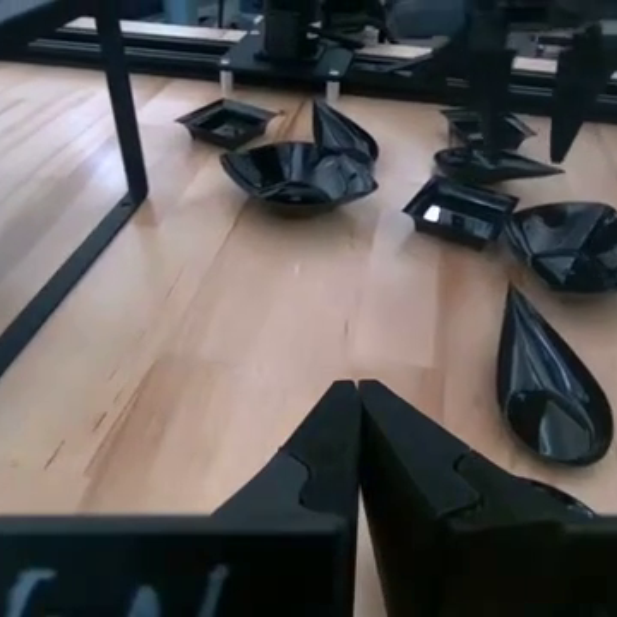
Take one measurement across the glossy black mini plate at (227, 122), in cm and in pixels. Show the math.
Actual span ≈ 6.6 cm
Edge pixels: (192, 111), (262, 135)
Span in the image = √((262 - 192)² + (135 - 111)²) = 74 px
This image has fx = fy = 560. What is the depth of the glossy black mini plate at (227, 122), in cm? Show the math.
Distance from the camera = focal length · actual span / span in the image = 560 · 6.6 / 74 = 49.9 cm
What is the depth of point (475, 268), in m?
0.343
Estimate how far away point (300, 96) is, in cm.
54.3
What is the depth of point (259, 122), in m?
0.470
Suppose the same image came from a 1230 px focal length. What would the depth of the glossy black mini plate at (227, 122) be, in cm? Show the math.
Distance from the camera = focal length · actual span / span in the image = 1230 · 6.6 / 74 = 109.7 cm
